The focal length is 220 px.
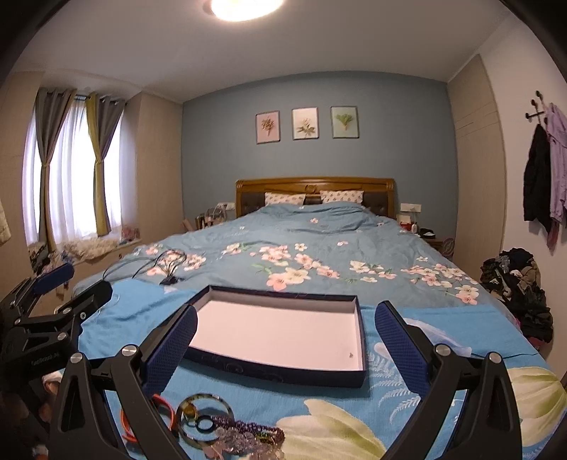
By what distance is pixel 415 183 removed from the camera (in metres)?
2.027

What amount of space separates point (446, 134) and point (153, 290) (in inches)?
114.15

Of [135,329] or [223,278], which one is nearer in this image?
[135,329]

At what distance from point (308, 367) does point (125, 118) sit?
3210mm

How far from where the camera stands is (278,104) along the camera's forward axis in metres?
2.214

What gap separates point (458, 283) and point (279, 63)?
8.487ft

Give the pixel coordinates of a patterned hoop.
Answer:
[181, 435]

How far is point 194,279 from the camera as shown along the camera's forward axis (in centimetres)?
67.1

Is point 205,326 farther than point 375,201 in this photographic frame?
No

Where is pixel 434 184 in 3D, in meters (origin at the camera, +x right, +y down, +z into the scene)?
(1.692, -0.681, 1.957)

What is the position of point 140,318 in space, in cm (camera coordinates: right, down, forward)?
(-27.9, 14.2, 33.8)

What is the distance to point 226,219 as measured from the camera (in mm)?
2701

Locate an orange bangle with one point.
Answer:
[167,412]

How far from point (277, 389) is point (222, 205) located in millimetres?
2684

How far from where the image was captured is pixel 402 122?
74.26 inches

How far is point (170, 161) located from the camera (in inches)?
99.29

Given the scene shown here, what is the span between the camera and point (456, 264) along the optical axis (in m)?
1.966

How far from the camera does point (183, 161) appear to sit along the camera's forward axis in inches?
107.60

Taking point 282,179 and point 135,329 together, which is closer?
point 135,329
